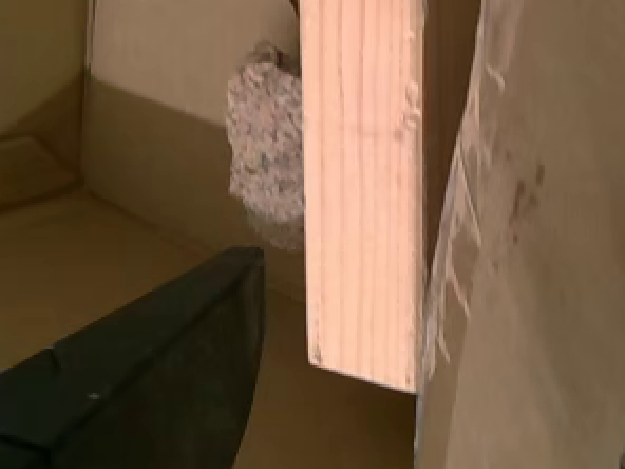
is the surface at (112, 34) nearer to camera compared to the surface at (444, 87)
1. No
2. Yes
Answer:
1
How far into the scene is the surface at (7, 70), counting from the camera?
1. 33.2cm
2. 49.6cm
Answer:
1
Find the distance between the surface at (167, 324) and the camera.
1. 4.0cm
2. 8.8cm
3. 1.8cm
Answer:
2
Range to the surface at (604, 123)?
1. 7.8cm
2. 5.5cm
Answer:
1
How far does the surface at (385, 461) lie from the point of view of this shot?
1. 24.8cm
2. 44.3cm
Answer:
1
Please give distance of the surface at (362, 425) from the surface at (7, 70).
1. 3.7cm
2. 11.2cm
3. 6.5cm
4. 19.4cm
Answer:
4
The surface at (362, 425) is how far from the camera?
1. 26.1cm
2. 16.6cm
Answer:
1
